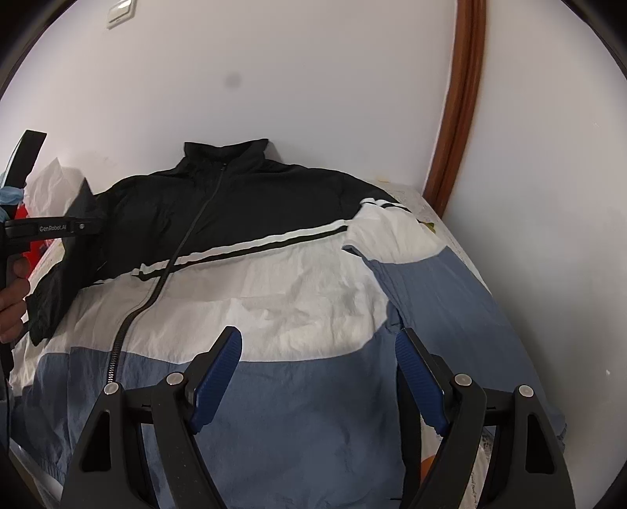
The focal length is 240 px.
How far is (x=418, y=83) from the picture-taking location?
41.9 cm

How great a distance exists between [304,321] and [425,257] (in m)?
0.214

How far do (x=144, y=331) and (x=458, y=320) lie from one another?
35.5 centimetres

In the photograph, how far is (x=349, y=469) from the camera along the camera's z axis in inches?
5.29

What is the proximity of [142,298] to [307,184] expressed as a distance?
1.162 feet

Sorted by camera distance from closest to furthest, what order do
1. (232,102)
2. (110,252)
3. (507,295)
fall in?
(110,252)
(507,295)
(232,102)

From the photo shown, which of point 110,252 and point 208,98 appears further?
point 208,98

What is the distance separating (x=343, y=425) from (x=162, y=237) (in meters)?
0.362

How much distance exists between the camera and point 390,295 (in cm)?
25.4

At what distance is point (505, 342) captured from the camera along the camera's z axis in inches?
9.12

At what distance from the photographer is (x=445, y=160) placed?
0.492 metres

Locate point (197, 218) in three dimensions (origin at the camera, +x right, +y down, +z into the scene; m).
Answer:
(-0.206, -0.075, 0.374)

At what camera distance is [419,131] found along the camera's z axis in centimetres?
50.3

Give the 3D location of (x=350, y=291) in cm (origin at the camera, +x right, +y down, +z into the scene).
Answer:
(3.7, 3.3, 27.4)

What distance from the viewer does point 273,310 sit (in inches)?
9.63

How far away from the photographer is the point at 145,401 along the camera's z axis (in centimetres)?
5.4

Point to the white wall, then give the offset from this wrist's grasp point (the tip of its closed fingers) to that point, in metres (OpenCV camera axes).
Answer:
(313, 78), offset (-0.010, -0.434, 0.283)

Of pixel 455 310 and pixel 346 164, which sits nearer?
pixel 455 310
